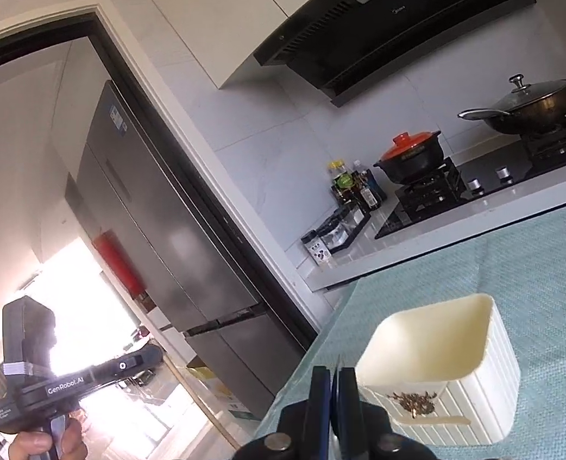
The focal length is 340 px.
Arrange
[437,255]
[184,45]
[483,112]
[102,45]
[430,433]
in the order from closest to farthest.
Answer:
[430,433]
[483,112]
[437,255]
[102,45]
[184,45]

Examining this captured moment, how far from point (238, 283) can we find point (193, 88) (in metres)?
0.724

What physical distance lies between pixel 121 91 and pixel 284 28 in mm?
594

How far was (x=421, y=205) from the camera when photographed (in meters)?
0.986

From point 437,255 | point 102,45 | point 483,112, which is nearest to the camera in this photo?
point 483,112

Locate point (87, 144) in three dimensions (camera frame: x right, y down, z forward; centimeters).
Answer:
(-95.2, -44.9, 138.7)

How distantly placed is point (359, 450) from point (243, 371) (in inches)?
64.07

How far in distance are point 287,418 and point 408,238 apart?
797 mm

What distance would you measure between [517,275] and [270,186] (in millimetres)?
842

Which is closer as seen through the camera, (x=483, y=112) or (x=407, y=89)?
(x=483, y=112)

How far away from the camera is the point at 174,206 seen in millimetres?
1184

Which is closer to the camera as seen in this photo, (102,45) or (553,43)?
(553,43)

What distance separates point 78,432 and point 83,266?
4.258 meters

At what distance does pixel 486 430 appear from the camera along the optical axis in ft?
0.820

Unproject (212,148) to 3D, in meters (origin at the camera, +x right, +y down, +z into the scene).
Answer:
(-0.230, -0.266, 1.044)

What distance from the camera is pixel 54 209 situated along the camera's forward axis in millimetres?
2879

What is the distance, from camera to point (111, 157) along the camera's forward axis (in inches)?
51.13

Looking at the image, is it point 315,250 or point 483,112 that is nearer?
point 483,112

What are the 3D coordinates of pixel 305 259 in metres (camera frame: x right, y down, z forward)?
(0.076, 0.099, 1.125)

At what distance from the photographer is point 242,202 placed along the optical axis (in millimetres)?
1037

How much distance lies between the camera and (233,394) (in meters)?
1.807

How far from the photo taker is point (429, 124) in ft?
3.868

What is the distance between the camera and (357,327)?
70.9 cm
